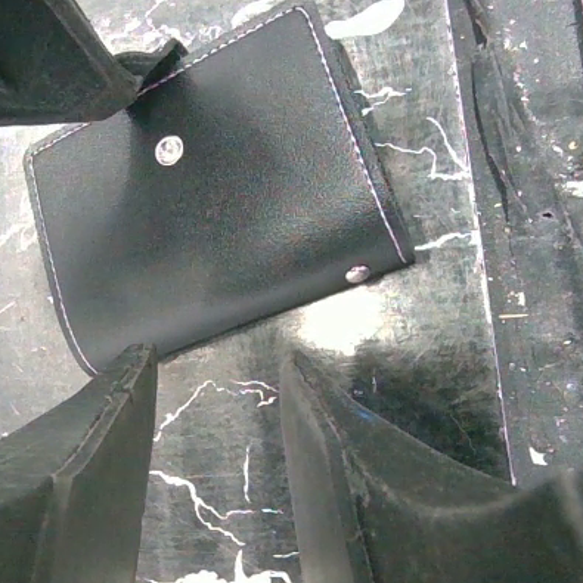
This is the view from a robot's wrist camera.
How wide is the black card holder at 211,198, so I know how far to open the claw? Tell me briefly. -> About 103 mm across.
